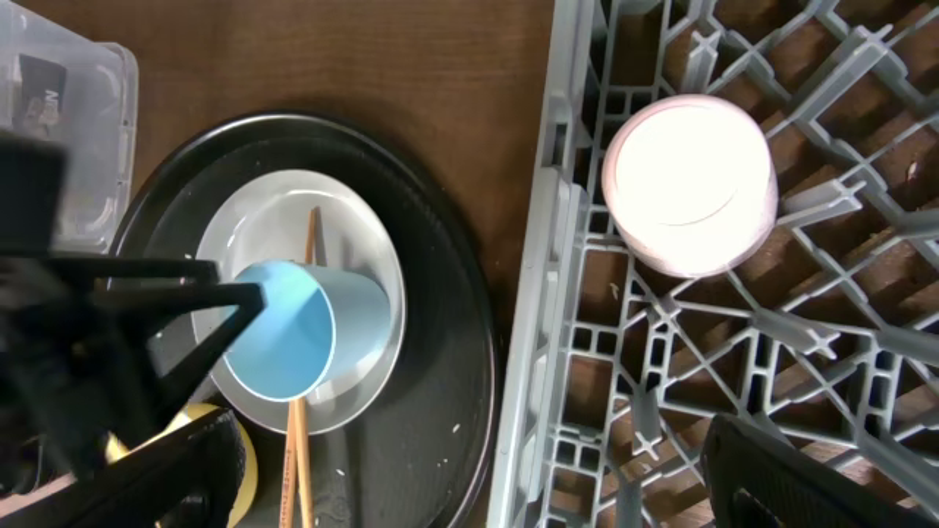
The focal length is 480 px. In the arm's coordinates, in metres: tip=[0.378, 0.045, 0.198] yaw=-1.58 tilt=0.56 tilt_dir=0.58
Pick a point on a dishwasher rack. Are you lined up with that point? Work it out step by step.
Dishwasher rack: pixel (587, 338)
Where the gripper would land: (570, 339)
Gap right in the picture ≈ 0.006 m
Gap up in the picture ≈ -0.002 m
Picture right, in the arm's axes = (cos(yaw), sin(yaw)) = (cos(-1.58), sin(-1.58)) = (-0.009, -1.000)
Picture up, in the arm's axes = (-sin(yaw), cos(yaw)) = (1.000, -0.009)
Move = gap right × picture right + gap up × picture up = 0.006 × (-0.009, -1.000) + (-0.002) × (1.000, -0.009) = (-0.002, -0.006) m
Target = tip + move = (0.378, 0.045) + (-0.002, -0.006) = (0.376, 0.039) m
Distance to move = √((-0.002)² + (-0.006)²) = 0.006 m
Lined up (within 0.02 m)? 0.006 < 0.02, so yes
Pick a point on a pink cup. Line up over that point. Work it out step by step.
Pink cup: pixel (690, 182)
Where the gripper would land: (570, 339)
Gap right in the picture ≈ 0.050 m
Gap up in the picture ≈ 0.067 m
Picture right, in the arm's axes = (cos(yaw), sin(yaw)) = (cos(-1.58), sin(-1.58)) = (-0.009, -1.000)
Picture up, in the arm's axes = (-sin(yaw), cos(yaw)) = (1.000, -0.009)
Move = gap right × picture right + gap up × picture up = 0.050 × (-0.009, -1.000) + 0.067 × (1.000, -0.009) = (0.067, -0.051) m
Target = tip + move = (0.378, 0.045) + (0.067, -0.051) = (0.445, -0.006) m
Distance to move = √(0.067² + (-0.051)²) = 0.084 m
Lined up already (within 0.02 m)? 0.084 ≥ 0.02, so no
